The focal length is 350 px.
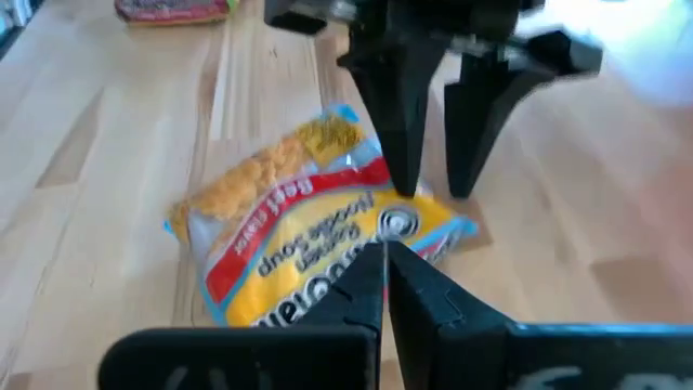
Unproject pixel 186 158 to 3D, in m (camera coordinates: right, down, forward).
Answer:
(-0.121, -0.026, 0.255)

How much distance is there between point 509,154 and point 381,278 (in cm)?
18.9

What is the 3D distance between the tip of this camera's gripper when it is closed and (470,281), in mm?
99

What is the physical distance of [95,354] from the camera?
182mm

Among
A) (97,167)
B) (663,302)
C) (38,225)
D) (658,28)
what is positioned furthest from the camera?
(658,28)

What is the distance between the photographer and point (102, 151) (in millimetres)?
266

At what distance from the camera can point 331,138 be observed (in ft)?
0.68

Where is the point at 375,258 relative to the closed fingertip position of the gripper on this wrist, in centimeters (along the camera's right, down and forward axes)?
(-0.5, -0.2, -1.8)

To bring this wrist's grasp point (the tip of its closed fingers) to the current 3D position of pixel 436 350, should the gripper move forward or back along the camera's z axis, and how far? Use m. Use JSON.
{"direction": "back", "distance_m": 0.050}

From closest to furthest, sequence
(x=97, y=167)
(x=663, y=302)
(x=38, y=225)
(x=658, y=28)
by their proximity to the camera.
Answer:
(x=663, y=302)
(x=38, y=225)
(x=97, y=167)
(x=658, y=28)

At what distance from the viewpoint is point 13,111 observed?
301 mm

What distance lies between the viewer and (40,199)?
244 millimetres

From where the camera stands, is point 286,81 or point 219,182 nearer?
point 219,182

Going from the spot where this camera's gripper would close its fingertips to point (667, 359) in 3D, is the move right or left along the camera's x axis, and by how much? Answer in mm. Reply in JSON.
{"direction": "right", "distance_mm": 21}

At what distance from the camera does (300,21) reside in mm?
150

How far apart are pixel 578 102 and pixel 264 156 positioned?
22.7cm

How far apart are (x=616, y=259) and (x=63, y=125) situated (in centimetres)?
40.4

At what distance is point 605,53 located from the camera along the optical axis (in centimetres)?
28.3

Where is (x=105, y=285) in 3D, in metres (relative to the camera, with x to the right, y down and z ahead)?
(-0.145, 0.053, 0.204)

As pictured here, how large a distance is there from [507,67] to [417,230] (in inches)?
3.82

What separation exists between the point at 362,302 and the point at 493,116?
6.05 inches

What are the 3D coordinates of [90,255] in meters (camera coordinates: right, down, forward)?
(-0.163, 0.037, 0.216)

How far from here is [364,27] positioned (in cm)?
15.5

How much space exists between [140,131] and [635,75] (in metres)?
0.39

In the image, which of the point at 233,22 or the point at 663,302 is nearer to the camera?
the point at 663,302

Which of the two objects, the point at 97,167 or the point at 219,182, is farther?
the point at 97,167

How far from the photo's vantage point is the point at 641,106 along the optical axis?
249 millimetres
